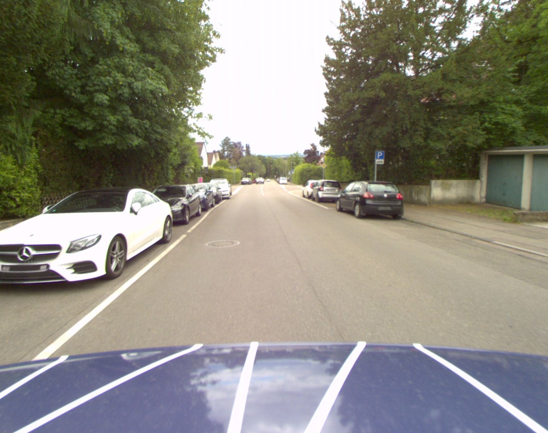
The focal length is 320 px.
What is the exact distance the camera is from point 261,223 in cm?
1188

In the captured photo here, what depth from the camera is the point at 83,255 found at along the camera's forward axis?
450 centimetres

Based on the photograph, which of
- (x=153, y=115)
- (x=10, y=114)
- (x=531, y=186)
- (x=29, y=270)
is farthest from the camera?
(x=531, y=186)

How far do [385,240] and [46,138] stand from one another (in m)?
9.74

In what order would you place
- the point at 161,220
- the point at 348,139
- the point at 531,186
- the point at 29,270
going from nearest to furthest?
the point at 29,270
the point at 161,220
the point at 531,186
the point at 348,139

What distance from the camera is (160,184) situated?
19.6 m

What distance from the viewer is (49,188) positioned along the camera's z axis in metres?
8.96

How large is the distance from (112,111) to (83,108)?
2.95 feet

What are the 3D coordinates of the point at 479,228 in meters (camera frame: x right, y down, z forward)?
(6.53, 0.32, 10.74)

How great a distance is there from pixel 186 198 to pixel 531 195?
13976mm

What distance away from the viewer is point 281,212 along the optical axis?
593 inches

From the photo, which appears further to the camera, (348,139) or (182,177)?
(182,177)

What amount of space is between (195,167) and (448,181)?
20364 mm

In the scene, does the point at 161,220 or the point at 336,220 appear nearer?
the point at 161,220

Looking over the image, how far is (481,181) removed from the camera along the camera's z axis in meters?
16.2

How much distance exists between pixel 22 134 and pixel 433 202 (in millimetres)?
16970

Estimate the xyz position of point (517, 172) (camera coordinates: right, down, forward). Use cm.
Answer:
(1049, -198, 1437)

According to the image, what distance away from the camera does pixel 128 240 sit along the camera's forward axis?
5517 millimetres

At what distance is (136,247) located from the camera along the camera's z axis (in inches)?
231

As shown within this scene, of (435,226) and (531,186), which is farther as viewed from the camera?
(531,186)

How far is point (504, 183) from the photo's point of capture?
15.1m

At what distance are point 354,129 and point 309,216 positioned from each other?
24.4 ft

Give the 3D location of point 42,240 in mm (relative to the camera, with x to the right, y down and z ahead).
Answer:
(-3372, 340, 4456)
